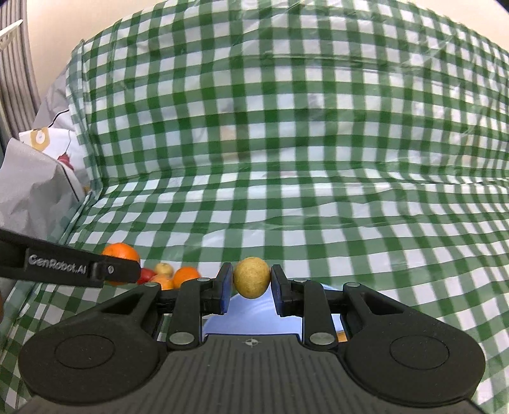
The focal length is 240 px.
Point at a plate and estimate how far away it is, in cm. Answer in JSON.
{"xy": [254, 318], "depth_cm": 25.5}
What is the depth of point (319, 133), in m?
0.456
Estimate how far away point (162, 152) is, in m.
0.495
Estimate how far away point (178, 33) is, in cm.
37.6
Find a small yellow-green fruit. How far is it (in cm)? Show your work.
Location: (252, 277)
Edges: (251, 257), (251, 299)
Apparent size = 299 - 257 = 42 px
Real size ≈ 2.4 cm
Depth = focal length × real size / apparent size = 240 × 2.4 / 42 = 13.7 cm
